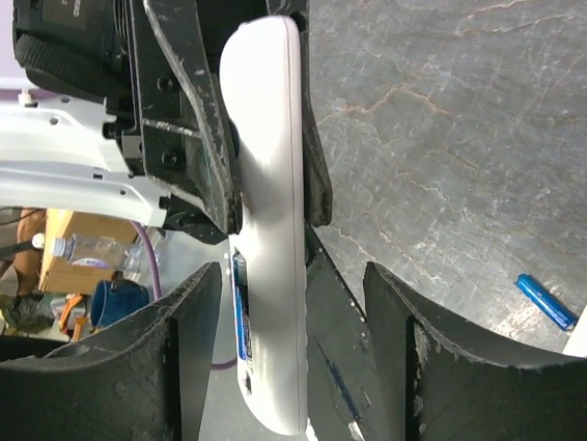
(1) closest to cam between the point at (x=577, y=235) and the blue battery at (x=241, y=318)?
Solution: The blue battery at (x=241, y=318).
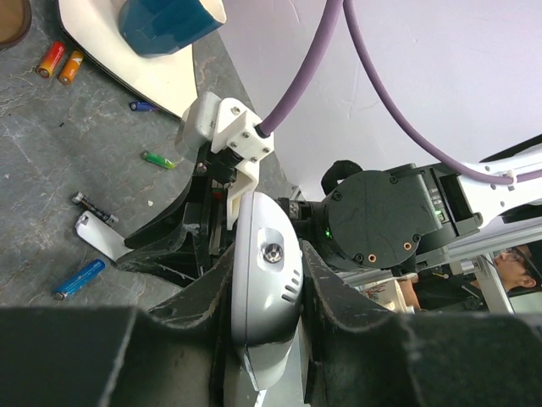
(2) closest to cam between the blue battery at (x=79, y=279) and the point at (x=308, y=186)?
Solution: The blue battery at (x=79, y=279).
